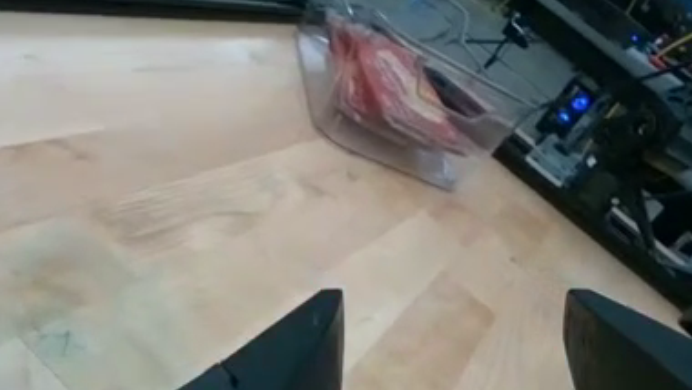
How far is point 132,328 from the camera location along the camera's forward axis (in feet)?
0.812

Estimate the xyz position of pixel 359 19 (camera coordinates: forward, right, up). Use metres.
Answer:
(0.588, 0.015, 0.173)

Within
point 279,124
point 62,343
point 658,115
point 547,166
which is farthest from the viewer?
point 547,166

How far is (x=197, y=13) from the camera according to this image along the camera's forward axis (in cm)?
51.6

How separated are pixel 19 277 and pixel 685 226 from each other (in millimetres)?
877

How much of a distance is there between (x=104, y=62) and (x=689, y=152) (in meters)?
0.543

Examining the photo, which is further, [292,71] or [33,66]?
[292,71]

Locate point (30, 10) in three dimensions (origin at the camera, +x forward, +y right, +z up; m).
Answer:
(0.390, -0.197, 0.116)

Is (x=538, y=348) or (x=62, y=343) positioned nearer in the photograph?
(x=62, y=343)

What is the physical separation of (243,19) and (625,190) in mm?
436

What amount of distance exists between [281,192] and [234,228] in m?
0.059

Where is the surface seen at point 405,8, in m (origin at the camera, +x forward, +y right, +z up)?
(0.629, 0.064, 0.198)

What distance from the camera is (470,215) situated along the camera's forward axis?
0.505m

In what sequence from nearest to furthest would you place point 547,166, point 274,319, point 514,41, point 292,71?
point 274,319 → point 292,71 → point 547,166 → point 514,41

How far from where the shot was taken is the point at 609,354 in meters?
0.085

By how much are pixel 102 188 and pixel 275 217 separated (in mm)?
97

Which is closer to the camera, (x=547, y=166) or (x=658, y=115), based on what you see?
(x=658, y=115)

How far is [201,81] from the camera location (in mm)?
438

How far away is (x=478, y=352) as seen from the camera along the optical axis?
35.4cm

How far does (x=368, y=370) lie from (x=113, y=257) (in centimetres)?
13.2

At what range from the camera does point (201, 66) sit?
456mm

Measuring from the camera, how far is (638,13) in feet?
3.449

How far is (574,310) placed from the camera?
0.098m
